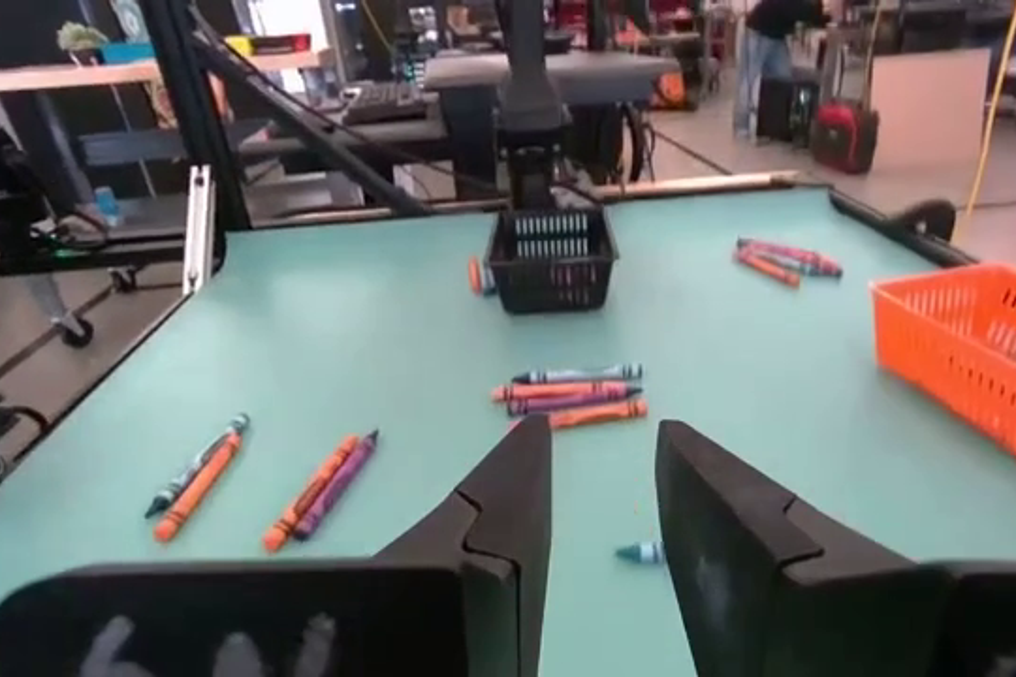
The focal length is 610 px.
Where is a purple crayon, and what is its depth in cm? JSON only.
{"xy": [365, 448], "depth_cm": 36.9}
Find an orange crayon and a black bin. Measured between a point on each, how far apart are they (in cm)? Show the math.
Orange crayon: pixel (277, 533), depth ≈ 31.1 cm
Black bin: pixel (537, 284), depth ≈ 50.7 cm
Gap across the image ≈ 19.4 cm
Depth gap = 50.7 - 31.1 = 19.6 cm
Total distance = √(gap across the image² + depth gap²) = √(19.4² + 19.6²) = 27.6 cm
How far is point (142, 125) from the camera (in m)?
2.743
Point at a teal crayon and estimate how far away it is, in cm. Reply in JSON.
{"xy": [239, 422], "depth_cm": 39.9}
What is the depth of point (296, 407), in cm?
42.0
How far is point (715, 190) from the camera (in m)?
0.806
